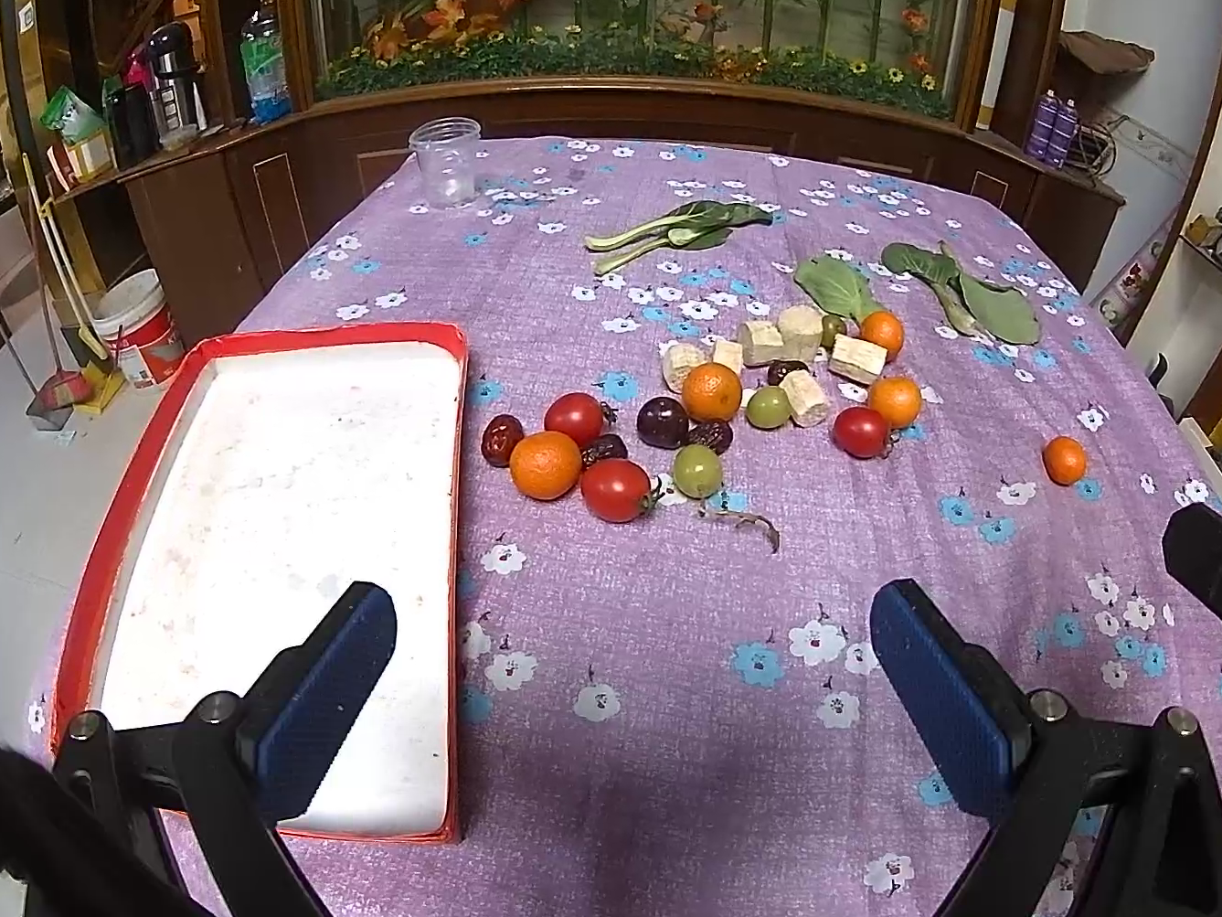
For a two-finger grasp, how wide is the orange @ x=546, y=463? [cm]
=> About 3.6 centimeters, judging by the image.
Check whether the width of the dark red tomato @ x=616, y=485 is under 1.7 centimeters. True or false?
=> False.
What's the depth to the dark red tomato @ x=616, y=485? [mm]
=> Depth: 269 millimeters.
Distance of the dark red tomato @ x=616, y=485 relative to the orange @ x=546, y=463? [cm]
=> Best guess: 3.6 centimeters.
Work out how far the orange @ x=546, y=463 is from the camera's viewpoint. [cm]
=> It's about 27.4 centimeters away.
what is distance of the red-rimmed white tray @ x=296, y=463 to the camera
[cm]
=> The depth is 28.4 centimeters.
